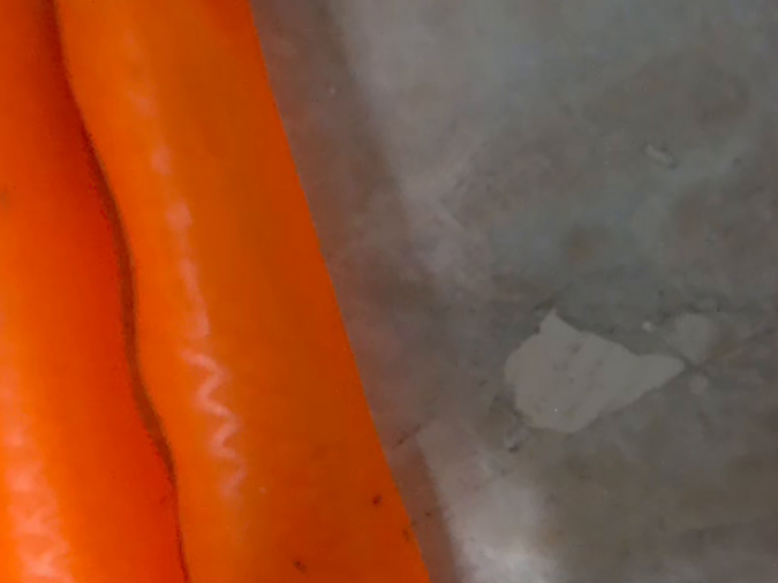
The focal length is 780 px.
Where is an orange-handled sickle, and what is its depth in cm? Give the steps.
Position in the image: (304, 562)
Edges: (136, 328), (329, 279)
Apparent size = sqrt((329 - 136)^2 + (328 - 279)^2) = 199 px
Physical size ≈ 2.1 cm
Depth = focal length * physical size / apparent size = 780 * 2.1 / 199 = 8.2 cm
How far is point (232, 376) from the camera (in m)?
0.083
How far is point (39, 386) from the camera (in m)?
0.084
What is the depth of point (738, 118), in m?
0.085
